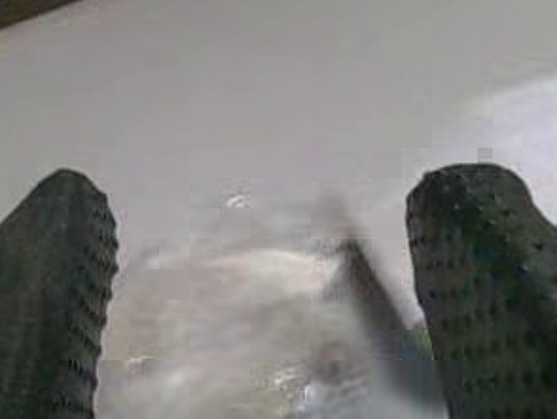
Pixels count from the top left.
Question: Is the surface at [74, 378] more distant from the camera than 1.9 in? Reply YES or NO.
Answer: YES

Question: Find the real distance, not the image one, between the surface at [91, 342] and the surface at [478, 328]. In inches, please. Number only.
Answer: 1.6

Question: What's the distance to the surface at [478, 328] from the camera position? In inches, please. Number only.
Answer: 3.3

Question: what is distance between the surface at [35, 256] and the surface at [468, 245]
In inches, please. Number only.
Answer: 1.8

Question: Let me know the depth of the surface at [35, 256]. In inches, please. Number only.
Answer: 2.9

Question: In this picture, how far from the camera is the surface at [91, 342]? In inches, please. Number only.
Answer: 3.2

